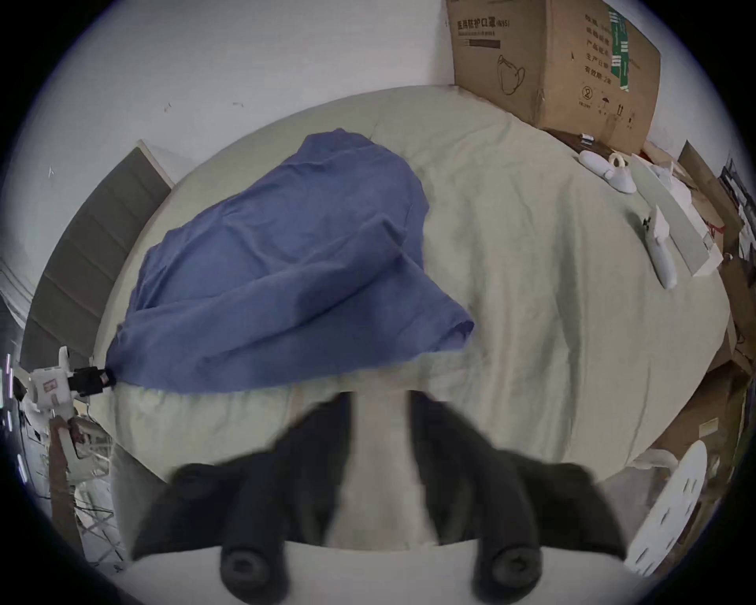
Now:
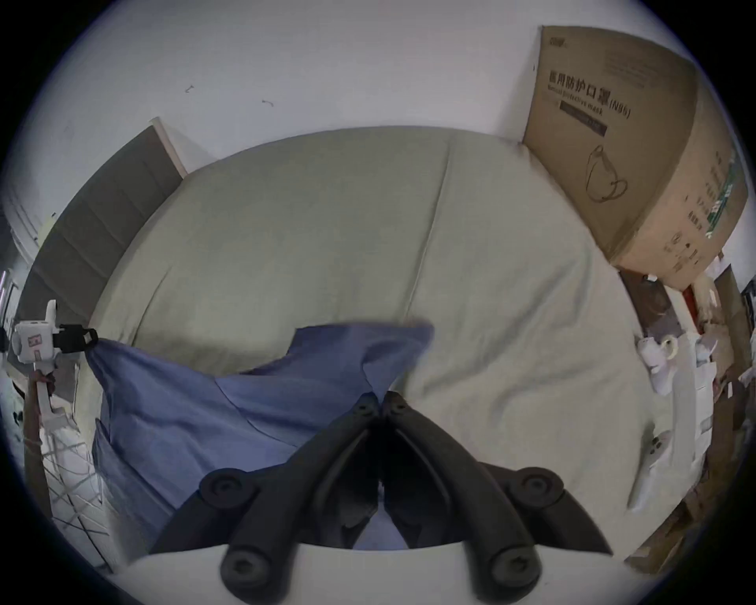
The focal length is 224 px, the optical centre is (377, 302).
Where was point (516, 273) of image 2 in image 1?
[443, 131]
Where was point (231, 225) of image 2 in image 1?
[229, 176]
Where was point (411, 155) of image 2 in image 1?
[359, 106]
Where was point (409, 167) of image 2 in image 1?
[358, 111]
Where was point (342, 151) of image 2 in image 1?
[307, 118]
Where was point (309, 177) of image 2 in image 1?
[284, 136]
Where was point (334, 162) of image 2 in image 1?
[301, 124]
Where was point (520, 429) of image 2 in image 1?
[474, 188]
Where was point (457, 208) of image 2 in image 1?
[395, 117]
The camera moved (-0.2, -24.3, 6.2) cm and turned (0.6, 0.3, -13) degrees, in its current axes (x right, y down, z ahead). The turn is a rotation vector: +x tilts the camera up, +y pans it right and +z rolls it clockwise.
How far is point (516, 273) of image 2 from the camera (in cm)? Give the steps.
Match in image 1: (443, 131)
Lens distortion: too large to triangulate
Estimated depth: about 27.3 cm
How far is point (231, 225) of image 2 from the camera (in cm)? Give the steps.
Match in image 1: (229, 176)
Lens distortion: too large to triangulate
Estimated depth: about 38.0 cm
